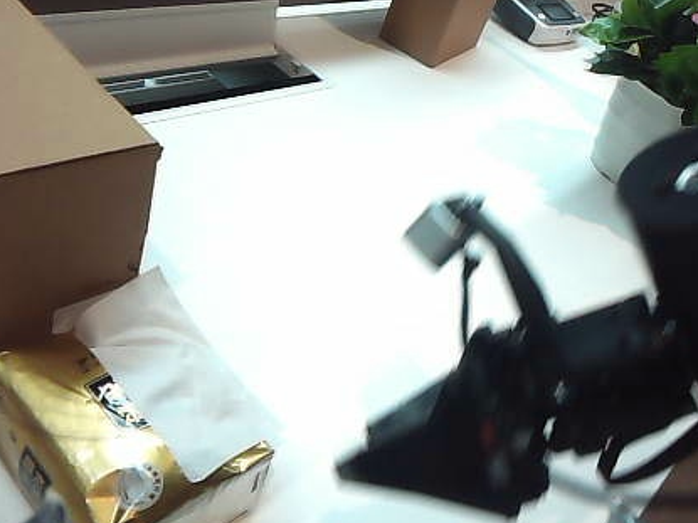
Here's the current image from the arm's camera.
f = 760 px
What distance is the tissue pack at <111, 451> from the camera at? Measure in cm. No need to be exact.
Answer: Approximately 40cm.
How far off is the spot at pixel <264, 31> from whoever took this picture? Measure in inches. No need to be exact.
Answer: Approximately 37in.
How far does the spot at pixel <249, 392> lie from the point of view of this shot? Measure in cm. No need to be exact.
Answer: Approximately 49cm.
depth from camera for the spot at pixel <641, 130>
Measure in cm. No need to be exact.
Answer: Approximately 90cm.
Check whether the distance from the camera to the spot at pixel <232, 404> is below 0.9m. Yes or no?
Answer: Yes.
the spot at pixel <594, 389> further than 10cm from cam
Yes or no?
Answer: Yes.
